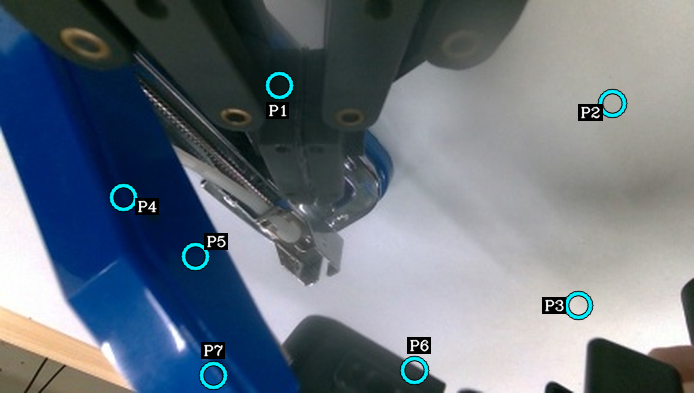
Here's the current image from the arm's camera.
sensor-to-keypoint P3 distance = 18.3 centimeters.
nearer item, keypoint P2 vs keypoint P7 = Keypoint P7.
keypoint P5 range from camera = 6.9 centimeters.
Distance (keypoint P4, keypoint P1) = 3.5 centimeters.
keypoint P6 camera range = 8.0 centimeters.
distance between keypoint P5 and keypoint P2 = 13.4 centimeters.
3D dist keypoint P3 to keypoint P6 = 14.8 centimeters.
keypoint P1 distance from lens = 7.1 centimeters.
